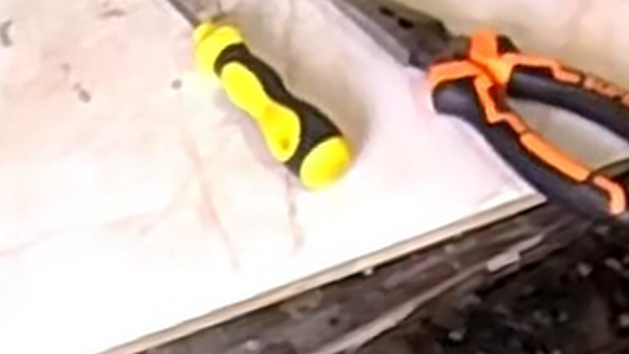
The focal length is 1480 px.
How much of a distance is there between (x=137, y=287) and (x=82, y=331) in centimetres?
2.3

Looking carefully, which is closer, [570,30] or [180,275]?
[180,275]

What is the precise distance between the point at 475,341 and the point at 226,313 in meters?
0.53

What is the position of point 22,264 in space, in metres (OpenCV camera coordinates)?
(-0.096, 0.028, 0.480)

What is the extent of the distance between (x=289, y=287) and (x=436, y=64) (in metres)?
0.11

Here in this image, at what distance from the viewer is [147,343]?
1.553ft

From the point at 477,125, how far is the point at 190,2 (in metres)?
0.12

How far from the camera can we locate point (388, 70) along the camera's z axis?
0.55 meters

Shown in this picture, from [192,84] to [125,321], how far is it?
0.10 m

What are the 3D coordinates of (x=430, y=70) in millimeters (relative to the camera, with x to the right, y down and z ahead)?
(41, -38, 535)

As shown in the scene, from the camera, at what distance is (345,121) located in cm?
53.1

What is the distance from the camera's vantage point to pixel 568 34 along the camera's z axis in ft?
1.85

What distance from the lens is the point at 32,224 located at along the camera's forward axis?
1.613ft

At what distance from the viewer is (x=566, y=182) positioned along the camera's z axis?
503 mm

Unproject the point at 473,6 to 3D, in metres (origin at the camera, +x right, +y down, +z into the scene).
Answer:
(0.060, -0.065, 0.569)

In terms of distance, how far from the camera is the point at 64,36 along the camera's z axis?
1.795 feet

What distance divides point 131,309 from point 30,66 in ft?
0.37

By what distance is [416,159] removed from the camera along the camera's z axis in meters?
0.52

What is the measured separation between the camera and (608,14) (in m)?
0.57

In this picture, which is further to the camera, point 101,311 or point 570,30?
point 570,30
